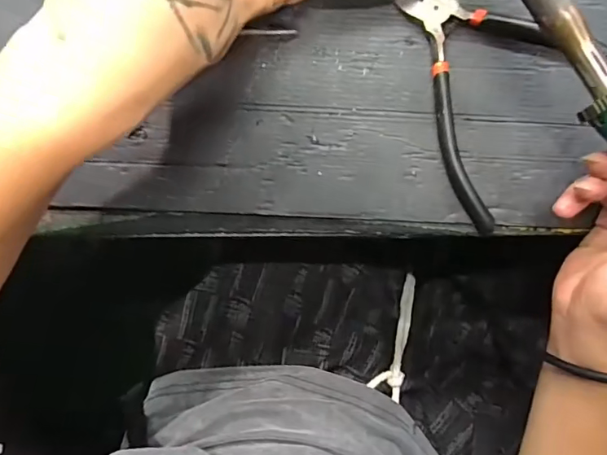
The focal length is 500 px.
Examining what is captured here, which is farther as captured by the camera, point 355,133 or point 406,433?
point 406,433

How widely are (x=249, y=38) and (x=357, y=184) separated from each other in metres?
0.110

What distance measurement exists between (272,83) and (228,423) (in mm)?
255

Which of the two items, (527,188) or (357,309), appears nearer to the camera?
(527,188)

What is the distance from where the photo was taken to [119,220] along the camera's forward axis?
331 millimetres

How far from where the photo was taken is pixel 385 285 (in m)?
0.478

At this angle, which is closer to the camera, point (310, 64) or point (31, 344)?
point (310, 64)

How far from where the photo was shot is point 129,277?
0.777 metres

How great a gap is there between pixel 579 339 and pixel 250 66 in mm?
254

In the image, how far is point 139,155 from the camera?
0.325 m

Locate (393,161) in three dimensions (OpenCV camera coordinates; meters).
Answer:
(0.058, -0.041, 0.309)

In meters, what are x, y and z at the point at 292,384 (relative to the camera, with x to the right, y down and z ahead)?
(-0.008, 0.130, 0.408)

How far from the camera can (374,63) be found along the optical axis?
309 mm

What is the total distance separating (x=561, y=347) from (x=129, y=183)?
0.285 m

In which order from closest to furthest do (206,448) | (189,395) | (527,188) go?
1. (527,188)
2. (206,448)
3. (189,395)

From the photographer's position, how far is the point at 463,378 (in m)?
0.432

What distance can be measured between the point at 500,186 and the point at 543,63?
8.0 centimetres

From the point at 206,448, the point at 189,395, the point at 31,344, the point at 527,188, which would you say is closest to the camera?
the point at 527,188

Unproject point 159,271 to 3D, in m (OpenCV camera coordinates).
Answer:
(-0.214, 0.069, 0.789)

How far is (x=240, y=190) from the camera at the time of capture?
319 millimetres

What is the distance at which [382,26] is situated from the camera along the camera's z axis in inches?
12.10

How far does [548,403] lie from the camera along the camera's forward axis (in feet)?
1.006

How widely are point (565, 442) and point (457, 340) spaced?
14.9 centimetres
